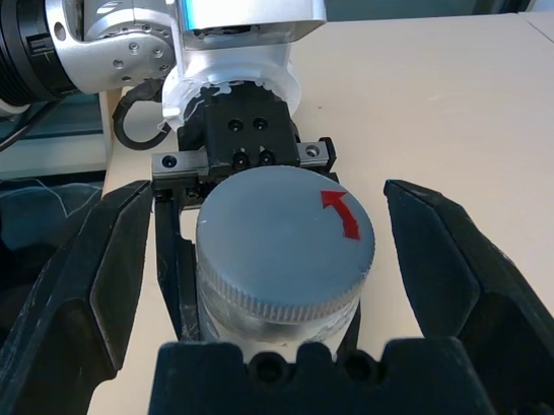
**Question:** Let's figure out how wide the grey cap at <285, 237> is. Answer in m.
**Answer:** 0.047 m, roughly.

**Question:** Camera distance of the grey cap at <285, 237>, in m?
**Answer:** Roughly 0.108 m.

